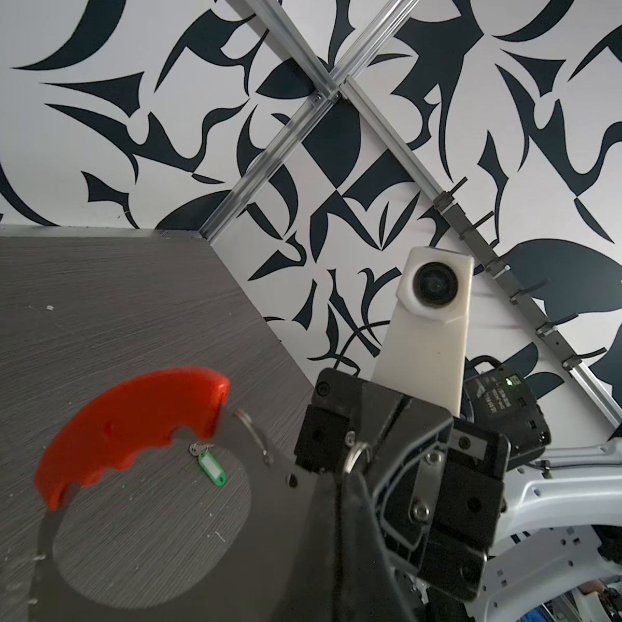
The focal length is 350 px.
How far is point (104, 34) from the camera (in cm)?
38.3
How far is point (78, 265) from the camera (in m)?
0.50
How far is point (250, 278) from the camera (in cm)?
85.1
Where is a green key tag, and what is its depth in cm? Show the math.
Position in the image: (211, 467)
Edge pixels: (200, 453), (224, 484)
Span in the image = √((224 - 200)² + (484 - 453)²) = 39 px
True span ≈ 5.1 cm
Depth = focal length · true span / span in the image = 350 · 5.1 / 39 = 45.8 cm
